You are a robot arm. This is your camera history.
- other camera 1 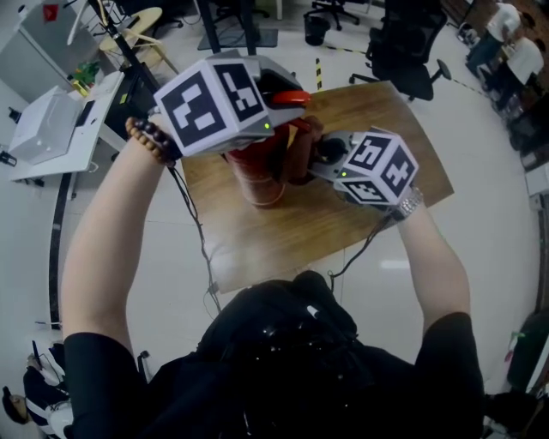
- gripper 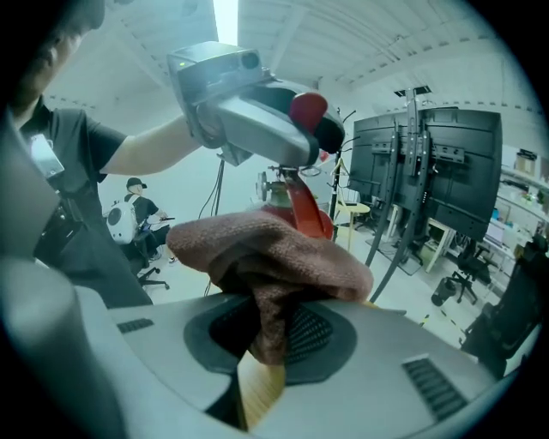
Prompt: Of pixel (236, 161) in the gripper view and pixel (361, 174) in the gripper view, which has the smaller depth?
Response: pixel (236, 161) in the gripper view

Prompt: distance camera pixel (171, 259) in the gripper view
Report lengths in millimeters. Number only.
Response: 1574

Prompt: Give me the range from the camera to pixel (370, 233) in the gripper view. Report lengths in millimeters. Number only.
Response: 2313

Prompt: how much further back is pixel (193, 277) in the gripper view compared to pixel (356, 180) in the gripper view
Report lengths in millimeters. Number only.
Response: 319

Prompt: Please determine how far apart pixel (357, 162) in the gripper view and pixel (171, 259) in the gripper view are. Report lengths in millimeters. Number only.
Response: 2621

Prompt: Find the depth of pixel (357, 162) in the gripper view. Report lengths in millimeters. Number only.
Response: 1065

